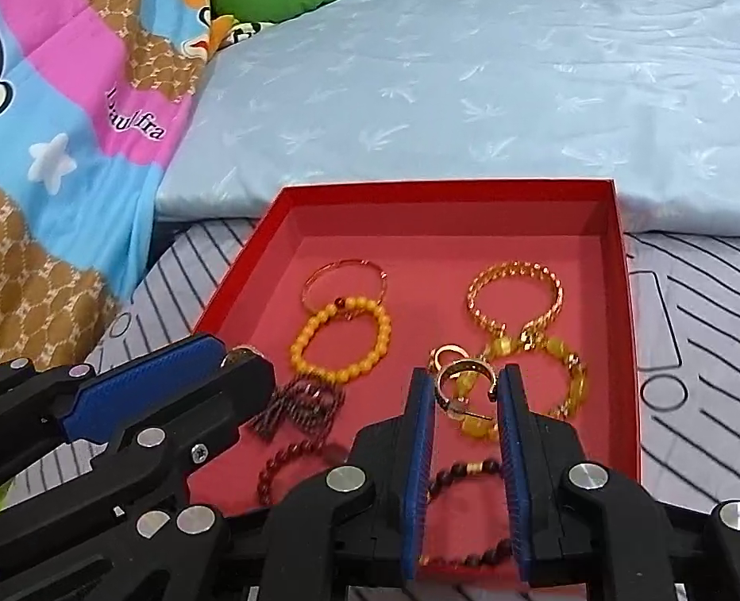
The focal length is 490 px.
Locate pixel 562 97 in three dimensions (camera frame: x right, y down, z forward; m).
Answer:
(0.168, -0.183, 0.390)

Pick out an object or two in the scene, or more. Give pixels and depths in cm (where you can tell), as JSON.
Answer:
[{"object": "red tray", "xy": [441, 192], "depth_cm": 32.7}, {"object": "gold chain bracelet", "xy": [514, 298]}, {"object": "yellow bead bracelet", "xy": [342, 341]}]

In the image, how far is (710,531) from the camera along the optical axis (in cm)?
5.9

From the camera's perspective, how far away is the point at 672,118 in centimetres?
33.4

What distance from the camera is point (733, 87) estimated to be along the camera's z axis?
35.0 cm

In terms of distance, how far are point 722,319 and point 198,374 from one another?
0.907 feet

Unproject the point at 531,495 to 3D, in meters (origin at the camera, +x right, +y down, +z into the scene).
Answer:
(0.026, 0.033, 0.075)

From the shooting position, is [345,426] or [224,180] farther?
[224,180]

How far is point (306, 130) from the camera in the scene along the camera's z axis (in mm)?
447

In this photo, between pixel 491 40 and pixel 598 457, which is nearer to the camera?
pixel 598 457

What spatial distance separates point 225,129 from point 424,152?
0.241m

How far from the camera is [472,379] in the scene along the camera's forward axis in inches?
10.37

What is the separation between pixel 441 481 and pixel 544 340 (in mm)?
99

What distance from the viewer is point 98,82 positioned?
18.50 inches

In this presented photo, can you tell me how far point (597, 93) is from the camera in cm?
38.3

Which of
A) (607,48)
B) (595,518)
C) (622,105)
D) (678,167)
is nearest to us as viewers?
(595,518)

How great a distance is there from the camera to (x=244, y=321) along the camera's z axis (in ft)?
1.080

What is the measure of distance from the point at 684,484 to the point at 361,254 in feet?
0.863
